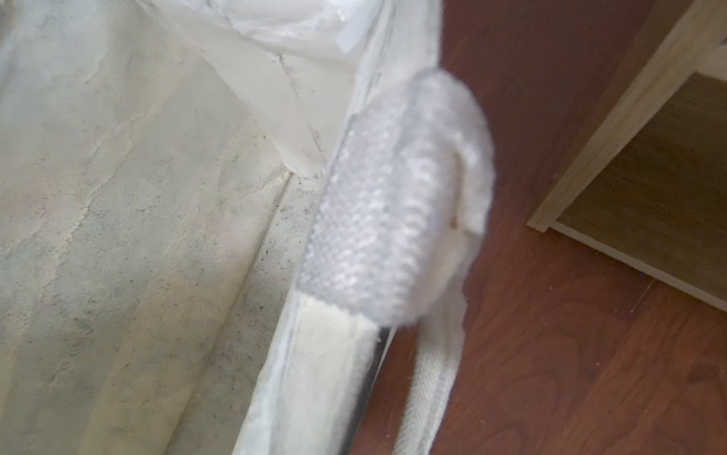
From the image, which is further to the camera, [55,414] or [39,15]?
[55,414]

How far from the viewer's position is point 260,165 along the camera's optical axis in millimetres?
248

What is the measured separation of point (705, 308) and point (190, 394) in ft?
1.059

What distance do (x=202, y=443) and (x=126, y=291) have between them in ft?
0.448

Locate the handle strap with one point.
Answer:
(418, 410)

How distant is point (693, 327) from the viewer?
0.278 m

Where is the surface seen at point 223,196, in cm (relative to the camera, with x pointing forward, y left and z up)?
(23.7, 8.4, 1.7)

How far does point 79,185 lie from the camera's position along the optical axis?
16.7 centimetres

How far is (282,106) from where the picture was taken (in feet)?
0.633

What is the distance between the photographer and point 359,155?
0.210ft

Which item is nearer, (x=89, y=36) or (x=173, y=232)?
(x=89, y=36)

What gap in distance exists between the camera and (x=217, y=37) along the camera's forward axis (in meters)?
0.155

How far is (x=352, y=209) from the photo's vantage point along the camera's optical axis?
62 mm

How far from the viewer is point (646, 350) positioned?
27.7 centimetres

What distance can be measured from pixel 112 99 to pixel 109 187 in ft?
0.132

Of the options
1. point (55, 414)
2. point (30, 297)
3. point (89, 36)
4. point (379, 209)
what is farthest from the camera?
point (55, 414)

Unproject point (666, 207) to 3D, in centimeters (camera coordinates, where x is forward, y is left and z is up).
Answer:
(27.8, -16.4, 0.9)

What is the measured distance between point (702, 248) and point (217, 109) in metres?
0.270
